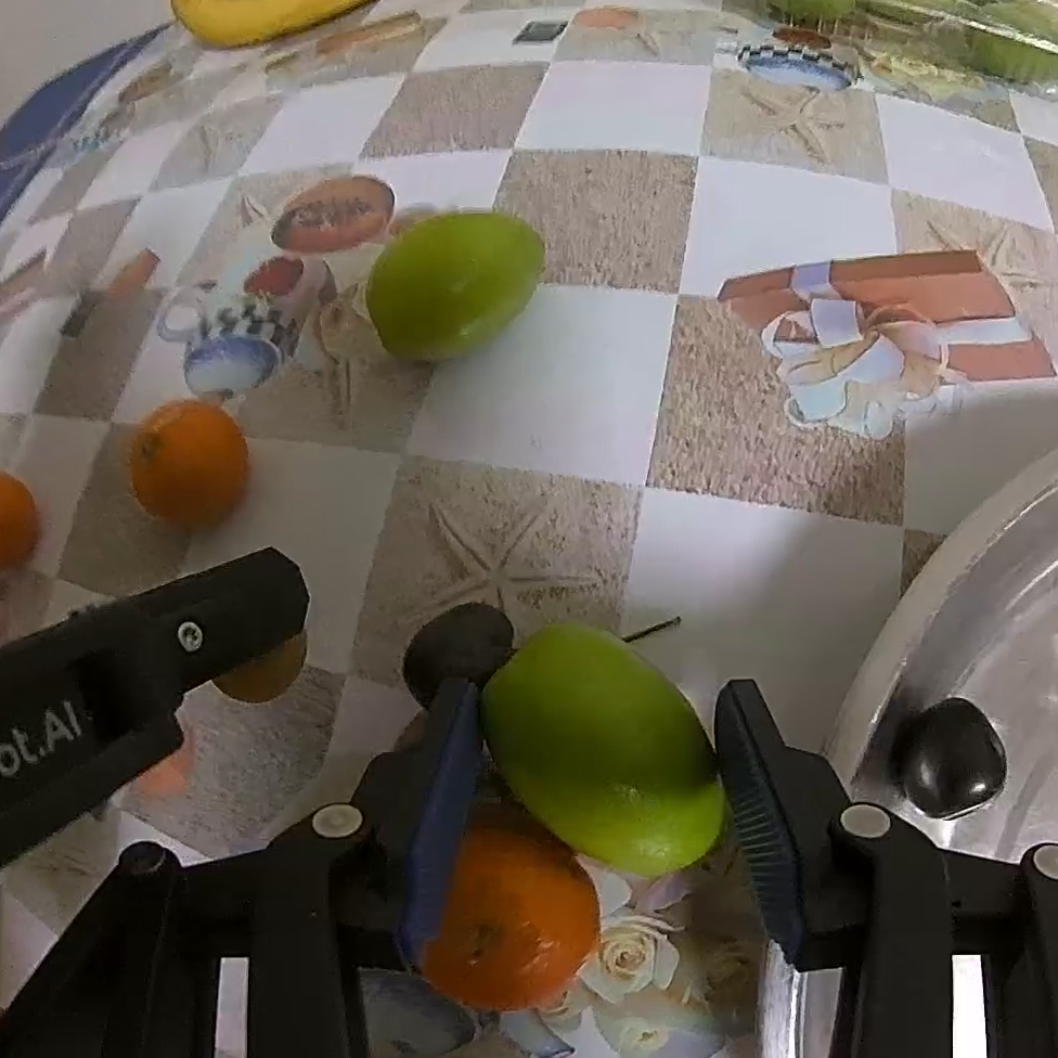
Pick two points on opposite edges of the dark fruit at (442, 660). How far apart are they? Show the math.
Actual size ≈ 2.7 cm
Opposite edges: (404, 682), (510, 622)
Size in the image = sqrt((510 - 404)^2 + (682 - 622)^2) = 122 px
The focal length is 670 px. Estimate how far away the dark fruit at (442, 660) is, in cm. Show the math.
Distance = focal length * actual size / size in the image = 670 * 2.7 / 122 = 14.8 cm
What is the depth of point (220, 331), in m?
0.204
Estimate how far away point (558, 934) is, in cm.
10.8
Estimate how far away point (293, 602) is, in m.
0.126
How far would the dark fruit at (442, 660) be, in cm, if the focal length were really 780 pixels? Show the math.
Distance = focal length * actual size / size in the image = 780 * 2.7 / 122 = 17.3 cm
